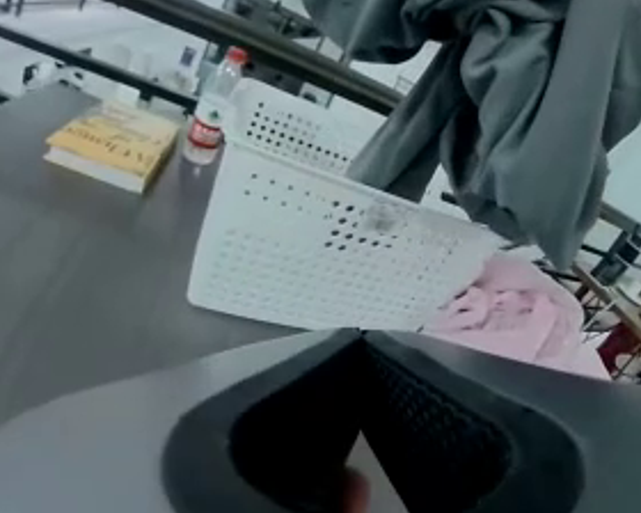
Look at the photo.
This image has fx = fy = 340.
Need depth of the basket located at column 319, row 250 from the camera.
(A) 36.2 centimeters
(B) 51.1 centimeters
(C) 25.7 centimeters
(A) 36.2 centimeters
Ranking the garment located at column 500, row 58 and point column 413, row 262 by distance from the camera, which comes out farther?
(A) the garment located at column 500, row 58
(B) point column 413, row 262
(B) point column 413, row 262
Which sits further from the lens, point column 303, row 184 or point column 207, row 319?
(A) point column 303, row 184
(B) point column 207, row 319
(B) point column 207, row 319
Which has the lower depth value, point column 285, row 111 or point column 573, row 5?
(A) point column 285, row 111
(B) point column 573, row 5
(B) point column 573, row 5
Give me the depth of point column 365, row 216.
(A) 9.0 centimeters
(B) 14.0 centimeters
(C) 21.7 centimeters
(D) 33.7 centimeters
(D) 33.7 centimeters
From where this photo was taken, how far away is point column 285, row 294?
(A) 39.9 centimeters
(B) 370.4 centimeters
(C) 83.9 centimeters
(D) 176.2 centimeters
(A) 39.9 centimeters
How much is the distance from the basket located at column 319, row 250 to point column 365, row 216?
(A) 63.1 centimeters
(B) 28.9 centimeters
(C) 13.3 centimeters
(D) 6.1 centimeters
(D) 6.1 centimeters
